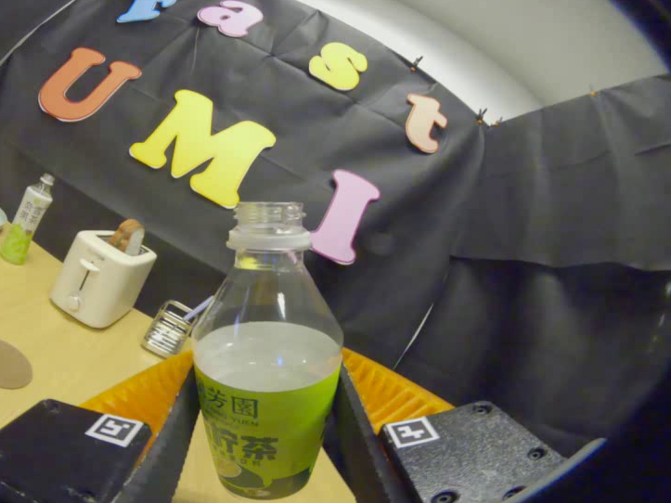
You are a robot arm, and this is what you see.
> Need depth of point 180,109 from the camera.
0.666 m
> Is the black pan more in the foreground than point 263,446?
no black pan in this image
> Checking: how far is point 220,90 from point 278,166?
0.328 m
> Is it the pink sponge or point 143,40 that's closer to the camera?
pink sponge not found
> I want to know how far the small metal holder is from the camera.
0.494 m
